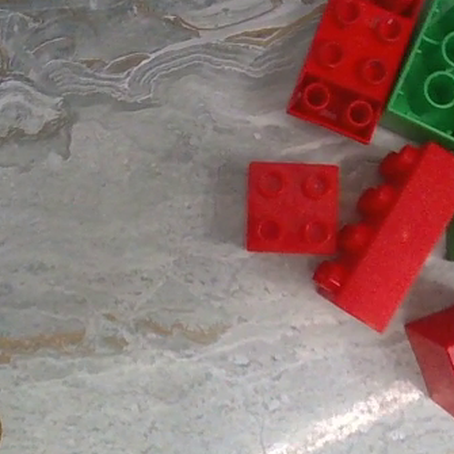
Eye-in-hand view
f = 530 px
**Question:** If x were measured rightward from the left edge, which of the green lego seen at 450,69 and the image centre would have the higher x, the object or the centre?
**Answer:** the object

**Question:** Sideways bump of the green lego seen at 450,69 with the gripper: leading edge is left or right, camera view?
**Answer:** right

